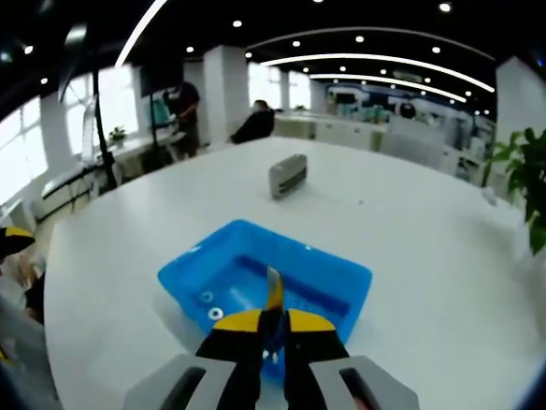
The Euclidean distance from point (341, 81) to the blue container @ (252, 273) measures 6091 mm.
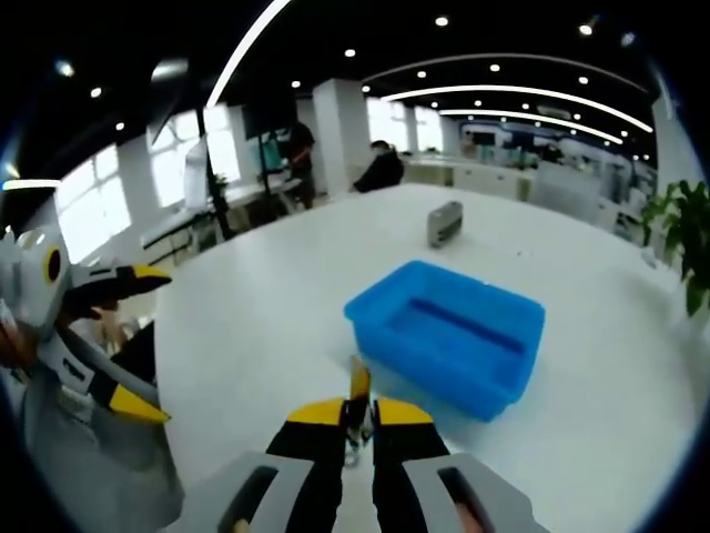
The Euclidean distance from point (509, 158) to the blue container @ (449, 329) measures 5065 mm.
